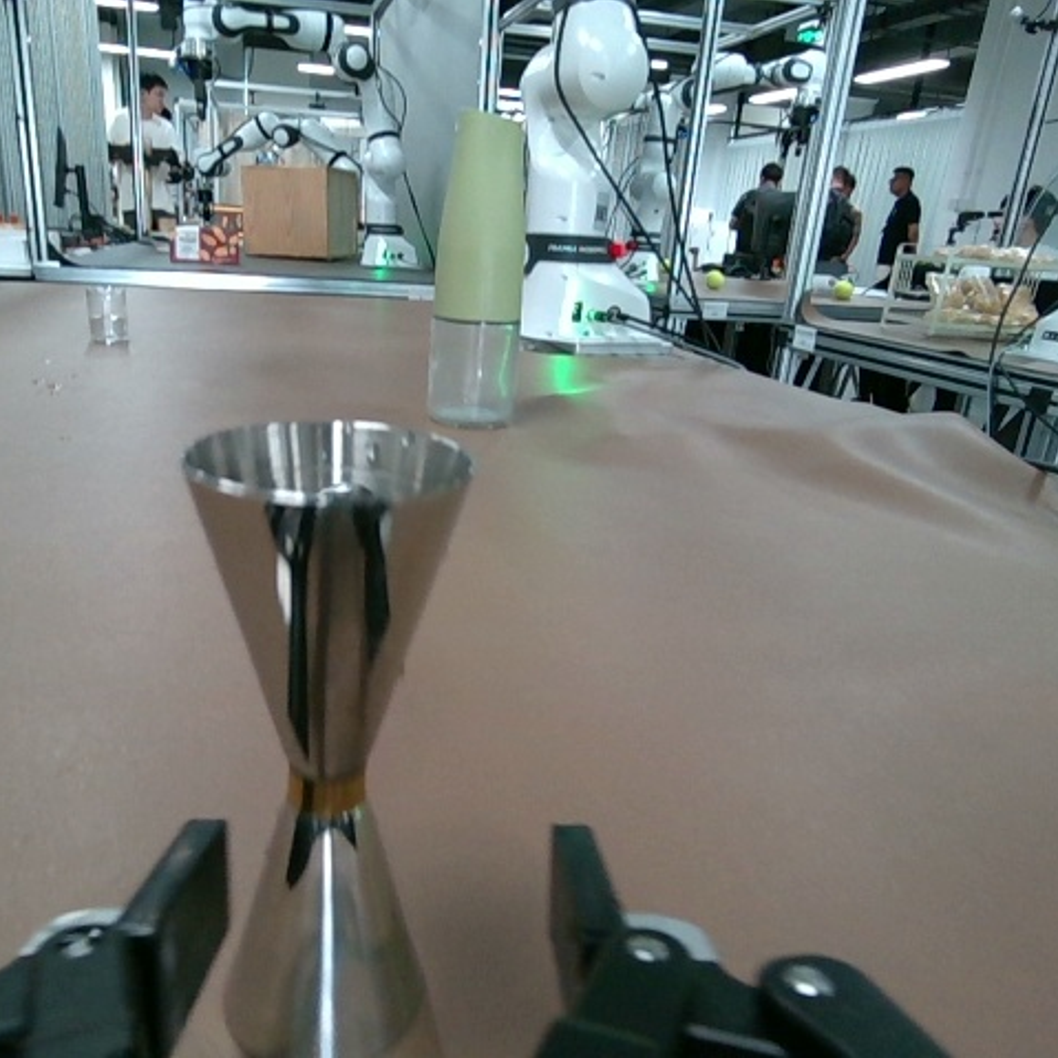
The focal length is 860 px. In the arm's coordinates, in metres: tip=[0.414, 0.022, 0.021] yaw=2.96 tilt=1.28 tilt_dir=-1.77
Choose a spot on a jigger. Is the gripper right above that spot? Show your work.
Jigger: pixel (330, 515)
Going straight down, the gripper lands at: (388, 860)
Error right in the image ≈ -0.007 m
Error up in the image ≈ -0.022 m (measured in the arm's xy plane; from this camera angle, the point appears above the landing spot)
Image right, in the arm's axes = (cos(yaw), sin(yaw)) = (cos(2.96), sin(2.96)) = (-0.984, 0.181)
Image up, in the arm's axes = (-sin(yaw), cos(yaw)) = (-0.181, -0.984)
Move = error right * image right + error up * image up = -0.007 * (-0.984, 0.181) + (-0.022) * (-0.181, -0.984) = (0.011, 0.020) m
Goal = tip + move = (0.414, 0.022) + (0.011, 0.020) = (0.425, 0.042) m
Distance to move = sqrt(0.011^2 + 0.020^2) = 0.023 m
Lined up (within 0.02 m)? 0.023 >= 0.02, so no
